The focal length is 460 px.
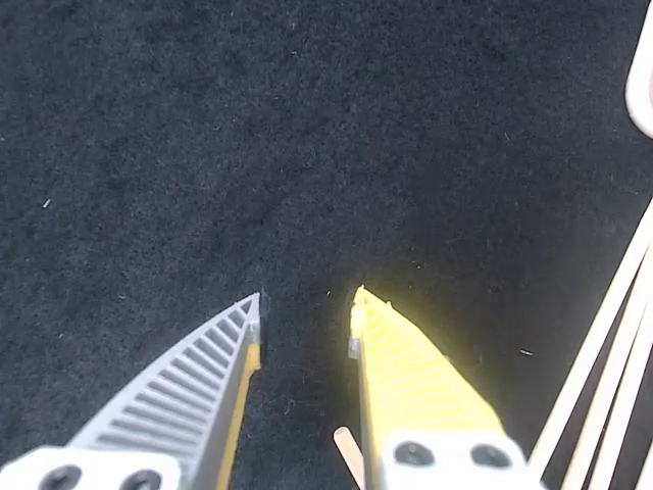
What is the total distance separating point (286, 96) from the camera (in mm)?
167

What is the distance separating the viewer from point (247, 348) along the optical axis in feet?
0.362

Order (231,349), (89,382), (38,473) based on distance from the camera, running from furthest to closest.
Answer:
(89,382) > (231,349) > (38,473)

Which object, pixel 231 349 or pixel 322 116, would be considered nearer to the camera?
pixel 231 349

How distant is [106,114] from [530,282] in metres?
0.160

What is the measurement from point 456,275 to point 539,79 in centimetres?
8.3

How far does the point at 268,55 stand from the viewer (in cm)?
16.8

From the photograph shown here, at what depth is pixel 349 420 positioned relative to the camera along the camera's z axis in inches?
6.16

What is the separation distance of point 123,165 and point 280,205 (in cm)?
5.4

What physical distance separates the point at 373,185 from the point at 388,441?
10.4 centimetres

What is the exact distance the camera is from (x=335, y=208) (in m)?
0.164

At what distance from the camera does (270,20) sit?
0.169 m

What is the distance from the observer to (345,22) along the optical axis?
0.172 metres

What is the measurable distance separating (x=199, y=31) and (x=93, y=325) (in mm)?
107

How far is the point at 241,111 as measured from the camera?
0.164 metres

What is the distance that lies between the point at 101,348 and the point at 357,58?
0.440 feet

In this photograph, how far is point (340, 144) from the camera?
0.167 m

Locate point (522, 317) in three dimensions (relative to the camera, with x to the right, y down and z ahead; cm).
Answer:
(7.5, 2.8, 16.7)

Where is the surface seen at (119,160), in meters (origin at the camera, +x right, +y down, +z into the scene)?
(-0.066, -0.026, 0.158)

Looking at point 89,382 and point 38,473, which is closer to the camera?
point 38,473

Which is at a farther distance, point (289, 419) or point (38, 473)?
point (289, 419)

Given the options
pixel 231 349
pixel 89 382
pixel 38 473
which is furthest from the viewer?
pixel 89 382

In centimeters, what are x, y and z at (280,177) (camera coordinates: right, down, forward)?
(-1.2, -2.2, 16.3)
